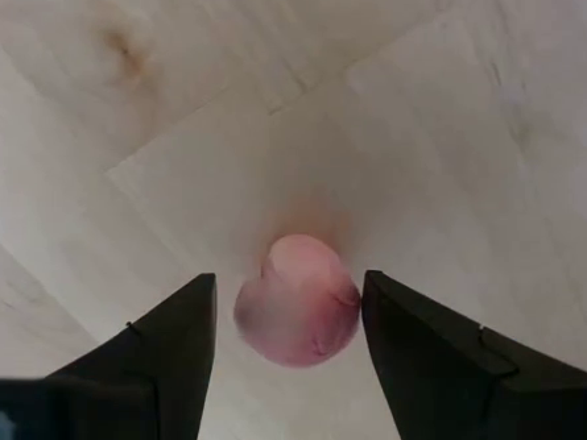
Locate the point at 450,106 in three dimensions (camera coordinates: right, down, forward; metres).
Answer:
(0.038, -0.028, 0.108)

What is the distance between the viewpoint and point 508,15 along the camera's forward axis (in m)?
0.098

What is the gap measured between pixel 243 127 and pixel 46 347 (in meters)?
0.117

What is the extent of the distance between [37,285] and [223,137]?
0.087 metres

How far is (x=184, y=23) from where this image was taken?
9.7cm

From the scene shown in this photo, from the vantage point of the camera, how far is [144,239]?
12.8cm

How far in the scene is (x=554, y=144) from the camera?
0.369ft

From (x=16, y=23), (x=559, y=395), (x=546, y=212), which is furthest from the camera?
(x=546, y=212)

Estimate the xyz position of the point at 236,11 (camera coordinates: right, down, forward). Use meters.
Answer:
(-0.013, -0.048, 0.096)

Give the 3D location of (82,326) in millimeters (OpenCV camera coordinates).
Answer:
(-77, 39, 147)

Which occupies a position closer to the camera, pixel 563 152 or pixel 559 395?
pixel 559 395

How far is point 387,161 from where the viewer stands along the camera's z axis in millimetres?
115

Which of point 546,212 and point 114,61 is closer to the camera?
point 114,61

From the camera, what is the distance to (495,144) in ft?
0.369

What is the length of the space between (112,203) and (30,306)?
0.192 feet

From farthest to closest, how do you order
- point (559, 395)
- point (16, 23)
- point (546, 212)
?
point (546, 212) → point (16, 23) → point (559, 395)

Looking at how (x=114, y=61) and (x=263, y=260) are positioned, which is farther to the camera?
(x=263, y=260)

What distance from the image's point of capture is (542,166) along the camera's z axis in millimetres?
115

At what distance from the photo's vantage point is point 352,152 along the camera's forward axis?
114mm

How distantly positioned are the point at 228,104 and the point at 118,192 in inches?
1.68

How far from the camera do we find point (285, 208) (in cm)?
12.1

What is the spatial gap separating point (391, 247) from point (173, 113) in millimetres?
72
